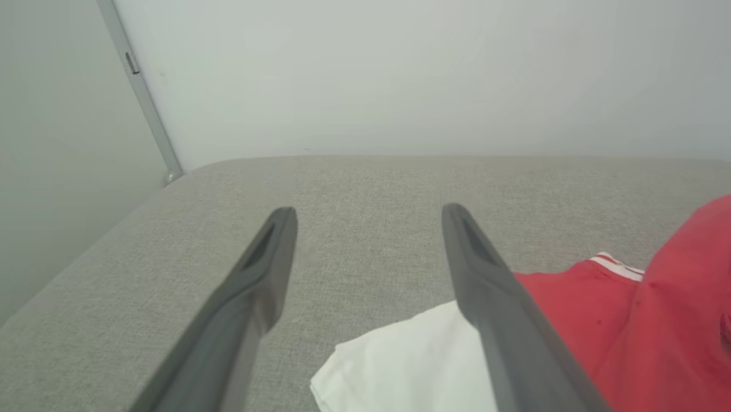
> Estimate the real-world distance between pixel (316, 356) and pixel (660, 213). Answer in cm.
30.4 cm
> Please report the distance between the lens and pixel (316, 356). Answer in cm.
22.8 cm
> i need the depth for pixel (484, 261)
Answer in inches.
3.2 in
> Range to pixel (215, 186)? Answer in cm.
43.8 cm
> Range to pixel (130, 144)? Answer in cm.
63.8 cm
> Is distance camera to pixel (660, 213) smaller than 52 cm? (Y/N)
Y
